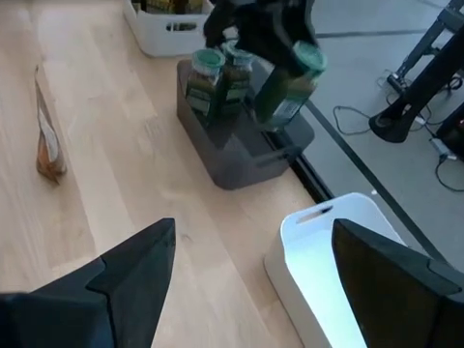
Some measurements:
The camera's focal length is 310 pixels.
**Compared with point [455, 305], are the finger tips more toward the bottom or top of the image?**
top

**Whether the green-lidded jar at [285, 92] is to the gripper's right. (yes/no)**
yes

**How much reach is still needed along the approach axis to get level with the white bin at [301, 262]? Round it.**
23 centimeters

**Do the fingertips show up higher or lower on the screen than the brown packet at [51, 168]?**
lower

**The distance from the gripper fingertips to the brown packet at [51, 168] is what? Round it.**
33 centimeters

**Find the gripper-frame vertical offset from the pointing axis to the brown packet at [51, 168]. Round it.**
down 6 centimeters

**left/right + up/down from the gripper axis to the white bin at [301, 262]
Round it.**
right 8 centimeters, then down 18 centimeters

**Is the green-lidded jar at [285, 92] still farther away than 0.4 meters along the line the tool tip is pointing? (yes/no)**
no

